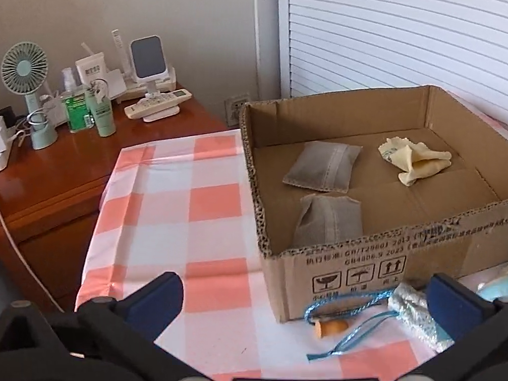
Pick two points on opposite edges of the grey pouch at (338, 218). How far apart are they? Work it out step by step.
Physical size ≈ 5.5 cm
Opposite edges: (299, 221), (360, 217)
Size in the image = √((360 − 299)² + (221 − 217)²) = 61 px
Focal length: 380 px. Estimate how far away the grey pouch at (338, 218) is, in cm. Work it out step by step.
Depth = focal length × physical size / size in the image = 380 × 5.5 / 61 = 34.3 cm
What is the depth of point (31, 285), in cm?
51.1
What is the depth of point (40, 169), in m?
0.552
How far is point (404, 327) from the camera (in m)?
0.269
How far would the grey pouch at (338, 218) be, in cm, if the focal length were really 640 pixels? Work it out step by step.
Depth = focal length × physical size / size in the image = 640 × 5.5 / 61 = 57.7 cm
